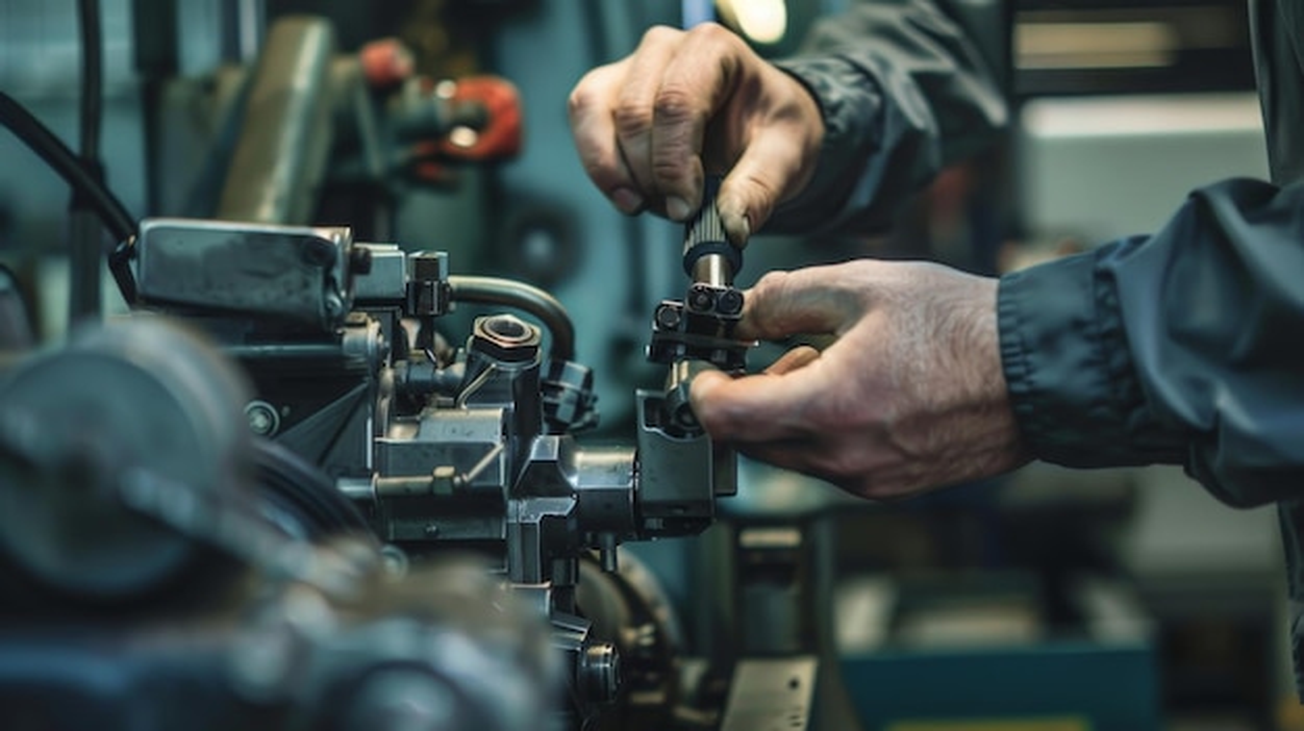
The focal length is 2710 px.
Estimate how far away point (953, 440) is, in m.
1.124
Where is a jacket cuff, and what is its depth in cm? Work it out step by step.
Location: (1071, 365)
Opposite edges: (1042, 265), (1098, 465)
Apparent size = √((1098 − 1042)² + (465 − 265)²) = 208 px
Physical size ≈ 8.5 cm
Distance from the camera = focal length × physical size / apparent size = 2710 × 8.5 / 208 = 110.7 cm
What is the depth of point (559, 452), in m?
1.152
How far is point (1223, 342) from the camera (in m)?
1.095
